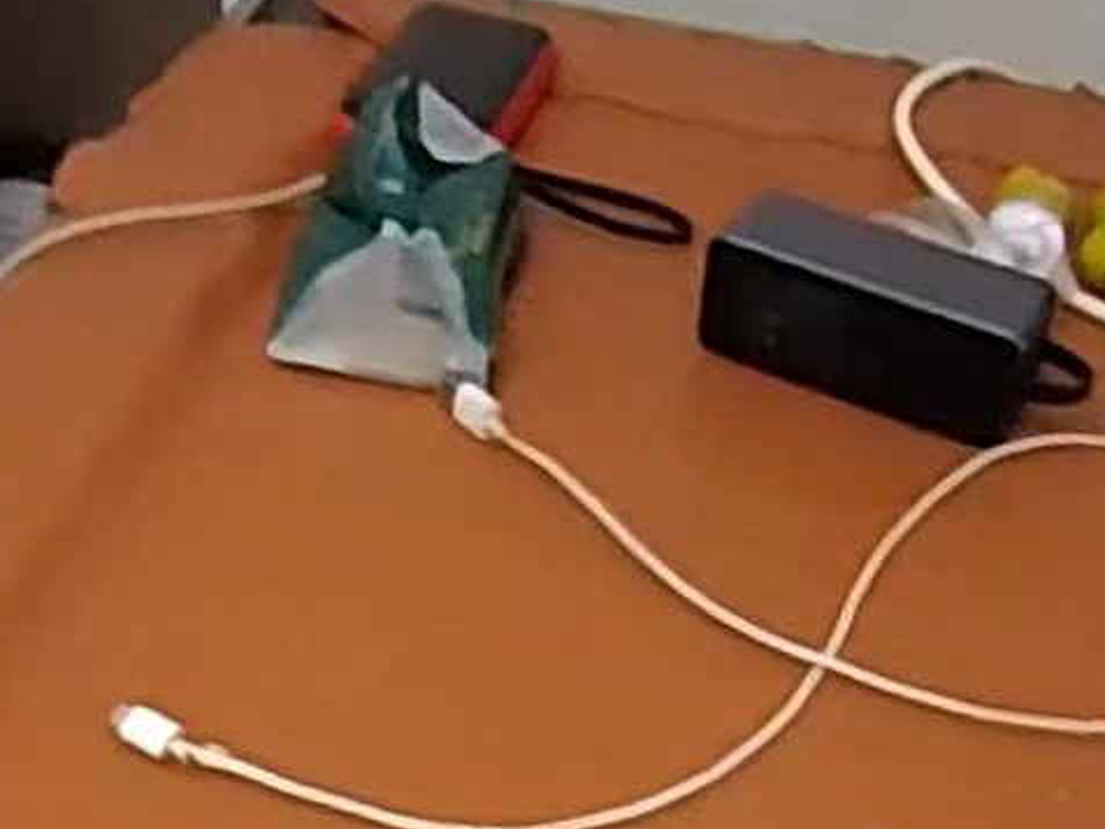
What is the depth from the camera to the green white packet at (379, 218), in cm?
72.7
